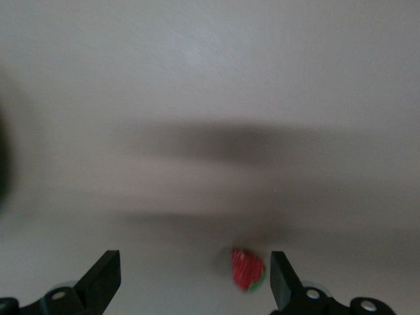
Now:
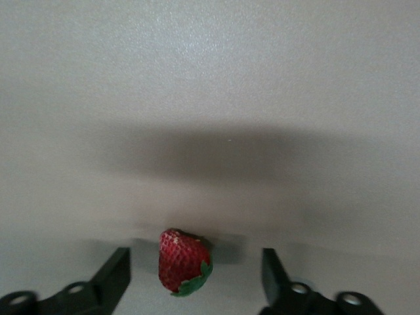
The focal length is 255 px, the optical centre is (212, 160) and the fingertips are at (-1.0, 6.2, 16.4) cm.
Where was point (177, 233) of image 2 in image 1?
[242, 251]
